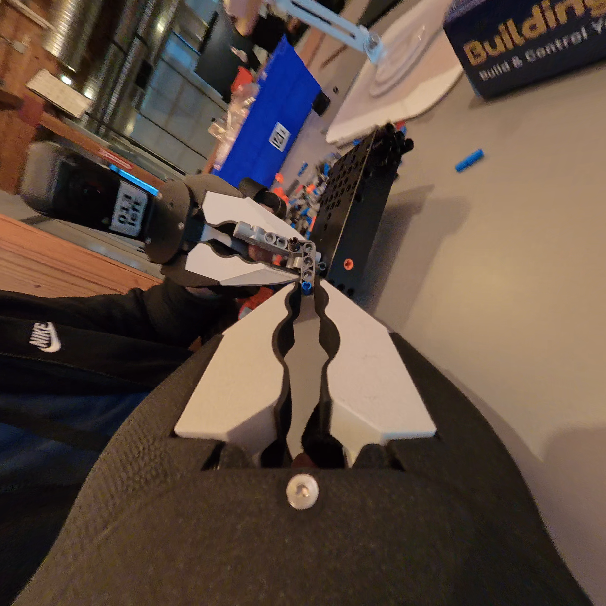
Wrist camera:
Along the viewing direction, how far away is the assembly located at <263, 238>? No need to be exact. Reply in plain English.
About 0.17 m from the camera.

Under 0.15 m from the camera, the logo located at <50, 338>?
nope

Guess how far the L-beam located at <307, 265> is from the lens. No need to be exact. Reply in plain English.
Estimated at 0.15 m.

